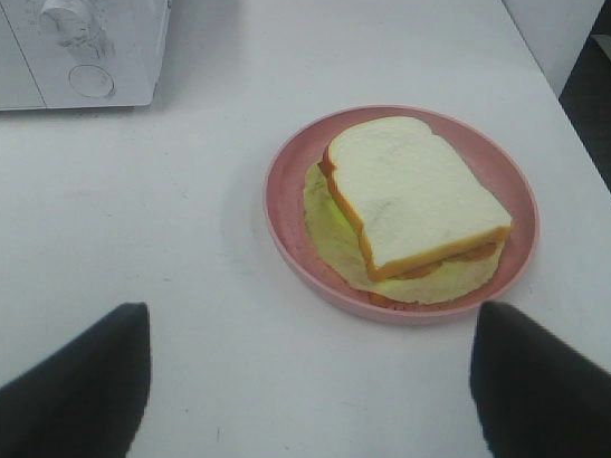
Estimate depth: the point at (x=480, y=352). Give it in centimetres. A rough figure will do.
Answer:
12
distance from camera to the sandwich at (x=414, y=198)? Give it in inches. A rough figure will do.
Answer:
16
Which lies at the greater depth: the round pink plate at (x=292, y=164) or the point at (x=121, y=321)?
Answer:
round pink plate at (x=292, y=164)
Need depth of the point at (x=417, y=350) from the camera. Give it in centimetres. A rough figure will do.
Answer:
39
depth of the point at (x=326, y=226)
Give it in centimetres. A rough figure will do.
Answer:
42
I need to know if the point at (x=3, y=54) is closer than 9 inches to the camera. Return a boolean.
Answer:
false
